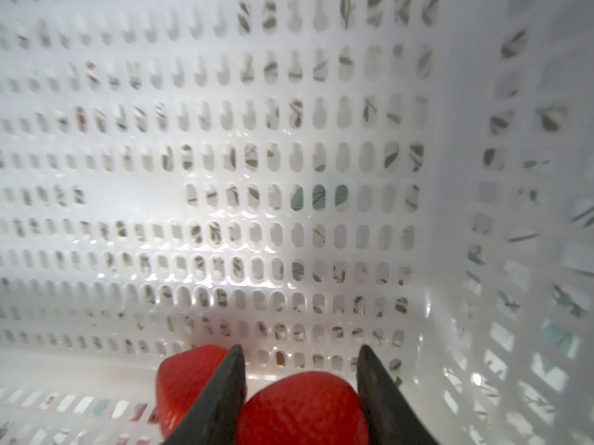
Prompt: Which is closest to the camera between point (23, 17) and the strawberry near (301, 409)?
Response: the strawberry near (301, 409)

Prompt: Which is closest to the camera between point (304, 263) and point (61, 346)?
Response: point (304, 263)

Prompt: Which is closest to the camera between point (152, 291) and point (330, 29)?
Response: point (330, 29)

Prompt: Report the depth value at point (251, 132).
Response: 4.0 inches

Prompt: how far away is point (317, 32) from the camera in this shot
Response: 3.5 inches

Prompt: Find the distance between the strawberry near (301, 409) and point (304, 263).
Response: 2.2 inches

